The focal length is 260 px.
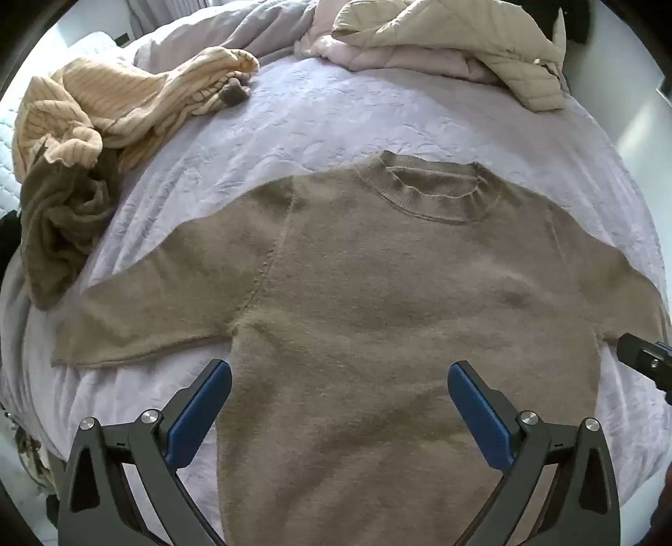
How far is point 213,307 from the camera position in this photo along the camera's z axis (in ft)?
0.776

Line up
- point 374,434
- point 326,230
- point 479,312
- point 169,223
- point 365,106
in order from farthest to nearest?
point 365,106, point 169,223, point 326,230, point 479,312, point 374,434

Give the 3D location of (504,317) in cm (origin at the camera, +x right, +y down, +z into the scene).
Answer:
(14.9, 2.8, 19.8)

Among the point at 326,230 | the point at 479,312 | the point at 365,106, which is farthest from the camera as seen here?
the point at 365,106

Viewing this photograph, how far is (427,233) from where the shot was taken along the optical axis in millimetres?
239

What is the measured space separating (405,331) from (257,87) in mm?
509

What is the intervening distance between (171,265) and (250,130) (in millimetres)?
229

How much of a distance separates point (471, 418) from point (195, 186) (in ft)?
1.232

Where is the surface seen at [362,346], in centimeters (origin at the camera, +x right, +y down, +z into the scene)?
(1.9, 4.9, 20.7)

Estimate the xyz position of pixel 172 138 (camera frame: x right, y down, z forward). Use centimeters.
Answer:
(-29.4, -26.1, 33.4)

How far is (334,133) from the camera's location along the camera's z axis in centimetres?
30.1

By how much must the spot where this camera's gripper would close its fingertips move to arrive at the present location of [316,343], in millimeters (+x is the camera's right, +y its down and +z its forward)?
(-19, 13, 79)

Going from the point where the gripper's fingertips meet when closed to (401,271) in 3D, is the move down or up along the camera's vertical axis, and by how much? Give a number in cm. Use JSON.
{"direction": "up", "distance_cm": 4.7}

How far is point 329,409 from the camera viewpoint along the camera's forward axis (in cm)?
18.6

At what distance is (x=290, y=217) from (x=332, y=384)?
0.163 m

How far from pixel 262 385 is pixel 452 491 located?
0.626ft

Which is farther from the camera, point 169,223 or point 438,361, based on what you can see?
point 169,223

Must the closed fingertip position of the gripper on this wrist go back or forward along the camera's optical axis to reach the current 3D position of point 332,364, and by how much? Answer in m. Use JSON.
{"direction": "forward", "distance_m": 0.071}

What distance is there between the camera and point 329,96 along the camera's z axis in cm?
33.3

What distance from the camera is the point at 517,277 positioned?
8.43 inches

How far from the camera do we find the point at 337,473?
16.6 centimetres

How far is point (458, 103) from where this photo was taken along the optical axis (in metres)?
0.313

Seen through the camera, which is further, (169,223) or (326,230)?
(169,223)

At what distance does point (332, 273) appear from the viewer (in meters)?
0.224

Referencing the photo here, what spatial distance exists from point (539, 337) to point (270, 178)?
1.124 feet

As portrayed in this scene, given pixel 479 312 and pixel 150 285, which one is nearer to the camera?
pixel 479 312

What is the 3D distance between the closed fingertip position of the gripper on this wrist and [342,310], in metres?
0.081
